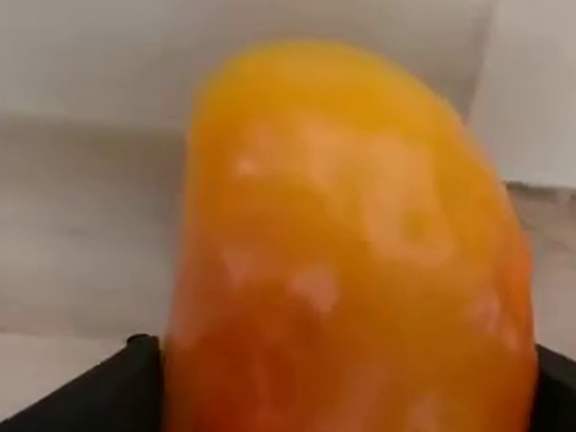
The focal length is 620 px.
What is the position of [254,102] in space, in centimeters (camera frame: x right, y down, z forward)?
(-0.5, -1.5, 8.7)

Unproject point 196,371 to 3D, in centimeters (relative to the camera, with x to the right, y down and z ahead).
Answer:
(-1.3, 2.2, 8.7)

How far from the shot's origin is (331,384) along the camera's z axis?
0.266 feet

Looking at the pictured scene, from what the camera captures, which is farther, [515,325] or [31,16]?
[31,16]

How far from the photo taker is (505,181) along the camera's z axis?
12.4 cm

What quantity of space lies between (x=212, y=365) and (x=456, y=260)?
0.118ft

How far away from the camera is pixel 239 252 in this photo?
83mm

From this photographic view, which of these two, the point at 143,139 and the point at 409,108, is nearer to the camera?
the point at 409,108

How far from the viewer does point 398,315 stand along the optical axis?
0.264ft

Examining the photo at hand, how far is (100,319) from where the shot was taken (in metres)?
0.14

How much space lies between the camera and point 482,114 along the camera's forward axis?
0.12 metres

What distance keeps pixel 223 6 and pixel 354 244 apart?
0.177 feet

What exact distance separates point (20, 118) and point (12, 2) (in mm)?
20

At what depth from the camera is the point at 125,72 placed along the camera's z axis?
0.11m

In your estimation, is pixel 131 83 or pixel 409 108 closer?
pixel 409 108

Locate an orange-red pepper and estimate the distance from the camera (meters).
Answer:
(342,306), 0.080 meters

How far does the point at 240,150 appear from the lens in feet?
0.28

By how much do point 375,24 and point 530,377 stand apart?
6.4 centimetres
